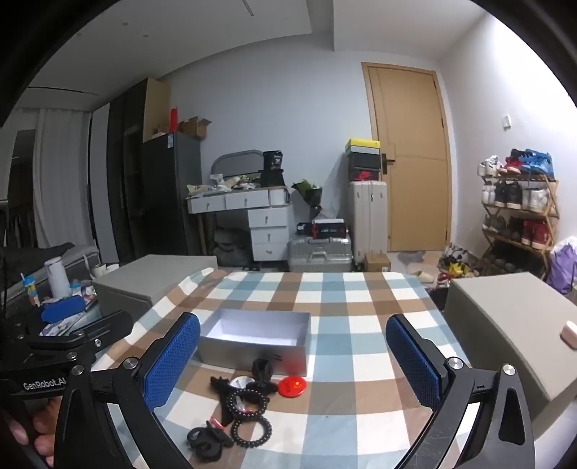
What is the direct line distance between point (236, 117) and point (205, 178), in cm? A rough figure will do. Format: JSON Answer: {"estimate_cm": 76}
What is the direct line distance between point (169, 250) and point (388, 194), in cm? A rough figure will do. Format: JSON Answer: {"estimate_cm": 236}
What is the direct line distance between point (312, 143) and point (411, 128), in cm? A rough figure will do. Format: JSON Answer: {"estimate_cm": 109}
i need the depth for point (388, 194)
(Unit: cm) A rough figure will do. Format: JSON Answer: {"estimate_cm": 210}
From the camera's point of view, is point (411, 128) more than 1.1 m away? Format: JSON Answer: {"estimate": true}
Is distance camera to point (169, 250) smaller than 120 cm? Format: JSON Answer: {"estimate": false}
